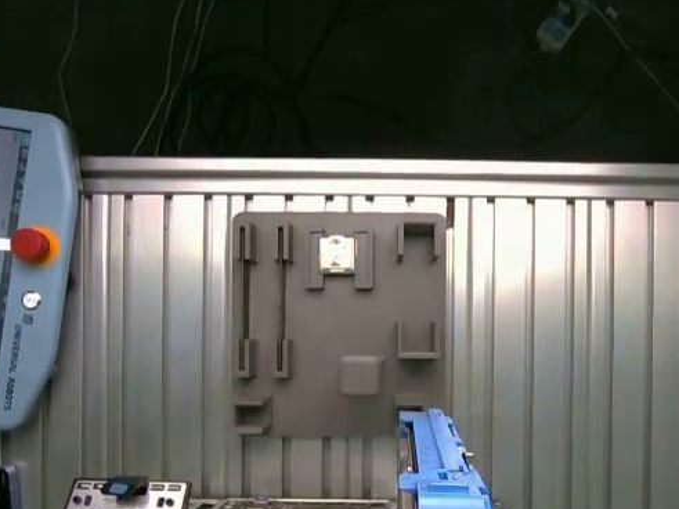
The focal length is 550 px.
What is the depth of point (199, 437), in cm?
53.9
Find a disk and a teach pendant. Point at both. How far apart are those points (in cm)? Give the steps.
Disk: at (440, 480), depth: about 15.6 cm
Teach pendant: at (3, 271), depth: about 50.1 cm
Offset across the image: about 39.4 cm
Depth offset = 50.1 - 15.6 = 34.5 cm
Straight-line distance = sqrt(offset across the image^2 + depth offset^2) = sqrt(39.4^2 + 34.5^2) = 52.4 cm
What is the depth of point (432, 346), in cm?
52.0
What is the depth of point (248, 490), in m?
0.538
